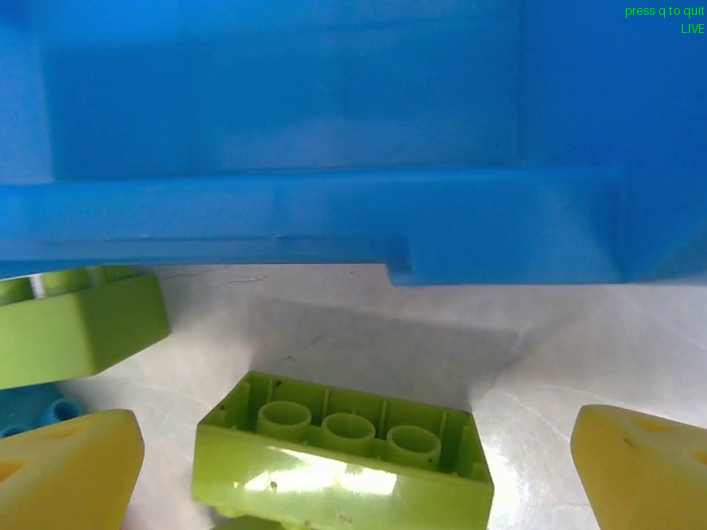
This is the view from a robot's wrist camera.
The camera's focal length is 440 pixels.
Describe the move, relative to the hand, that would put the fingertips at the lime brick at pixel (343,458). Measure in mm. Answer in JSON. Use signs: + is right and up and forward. {"right_mm": -3, "up_mm": -3, "forward_mm": -5}
